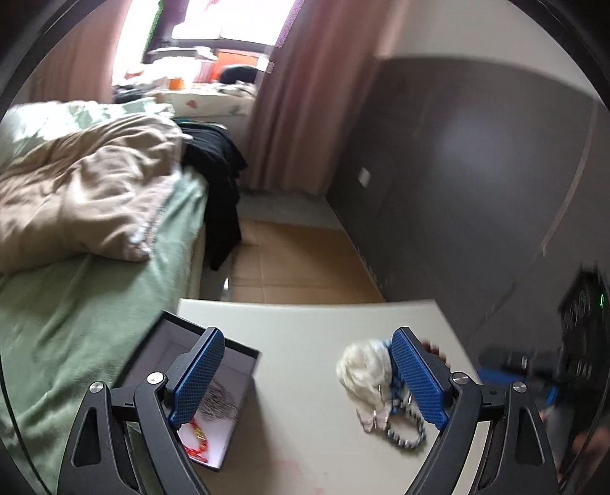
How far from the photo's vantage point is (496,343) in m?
0.51

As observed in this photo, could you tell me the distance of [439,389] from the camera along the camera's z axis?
0.217ft

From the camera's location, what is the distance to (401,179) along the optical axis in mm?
985

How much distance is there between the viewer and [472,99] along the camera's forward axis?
1.794ft

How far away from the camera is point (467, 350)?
1.999 feet

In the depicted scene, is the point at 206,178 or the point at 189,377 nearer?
the point at 189,377

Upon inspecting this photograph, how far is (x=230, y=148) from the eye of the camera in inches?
36.84

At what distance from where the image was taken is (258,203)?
1.43 metres

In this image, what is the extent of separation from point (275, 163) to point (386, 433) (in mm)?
1507

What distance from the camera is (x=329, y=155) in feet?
4.76

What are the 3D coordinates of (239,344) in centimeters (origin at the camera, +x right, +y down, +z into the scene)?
(-6.0, 7.0, 19.3)

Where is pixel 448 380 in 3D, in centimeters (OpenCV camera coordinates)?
(5.4, 4.4, 6.9)

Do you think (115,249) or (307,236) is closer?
(115,249)

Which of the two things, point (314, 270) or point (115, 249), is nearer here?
point (115, 249)

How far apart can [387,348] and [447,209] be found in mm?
699

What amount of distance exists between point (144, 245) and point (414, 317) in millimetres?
456

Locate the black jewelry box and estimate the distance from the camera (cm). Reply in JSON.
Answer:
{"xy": [214, 400], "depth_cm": 19.0}

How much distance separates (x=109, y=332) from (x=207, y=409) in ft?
0.49
